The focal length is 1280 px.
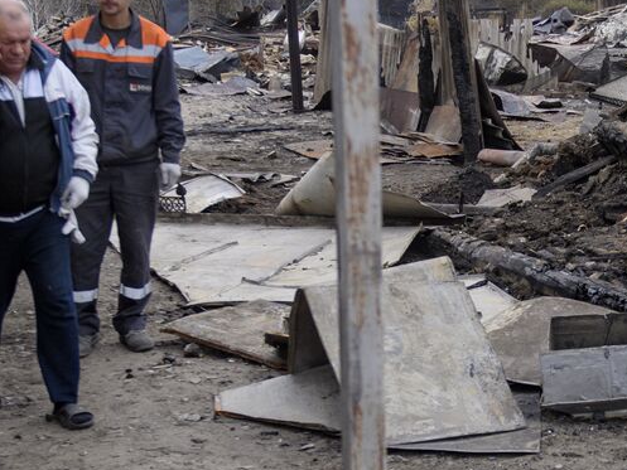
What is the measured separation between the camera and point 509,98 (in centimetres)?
1890

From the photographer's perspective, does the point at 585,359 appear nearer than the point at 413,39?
Yes

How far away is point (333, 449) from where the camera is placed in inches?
225

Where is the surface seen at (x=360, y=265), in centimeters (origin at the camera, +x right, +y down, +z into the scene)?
(11, 7, 301)

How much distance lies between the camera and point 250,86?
901 inches

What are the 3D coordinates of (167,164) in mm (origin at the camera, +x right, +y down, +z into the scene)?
(-730, -358, 6780)

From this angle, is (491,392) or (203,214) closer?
(491,392)

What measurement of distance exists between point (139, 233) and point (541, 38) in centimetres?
2530

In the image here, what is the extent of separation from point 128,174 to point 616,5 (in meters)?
35.3

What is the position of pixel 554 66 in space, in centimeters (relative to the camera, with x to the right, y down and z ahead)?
(452, -319, 2389)

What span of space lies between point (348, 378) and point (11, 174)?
9.60 feet

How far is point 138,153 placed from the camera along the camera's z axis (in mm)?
6708

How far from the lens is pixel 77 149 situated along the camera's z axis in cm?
580

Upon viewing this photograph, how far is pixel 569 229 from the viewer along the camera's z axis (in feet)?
30.1

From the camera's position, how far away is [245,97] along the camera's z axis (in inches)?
861

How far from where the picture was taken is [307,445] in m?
5.78

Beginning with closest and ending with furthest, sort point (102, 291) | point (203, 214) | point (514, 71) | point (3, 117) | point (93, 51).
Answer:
point (3, 117) < point (93, 51) < point (102, 291) < point (203, 214) < point (514, 71)

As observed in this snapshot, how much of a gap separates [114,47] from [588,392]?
2.89 meters

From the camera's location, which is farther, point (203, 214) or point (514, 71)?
point (514, 71)

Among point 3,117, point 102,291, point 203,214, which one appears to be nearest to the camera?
point 3,117

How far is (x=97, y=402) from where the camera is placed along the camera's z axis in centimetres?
634

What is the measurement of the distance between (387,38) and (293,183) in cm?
630

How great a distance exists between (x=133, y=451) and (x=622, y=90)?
14.2m
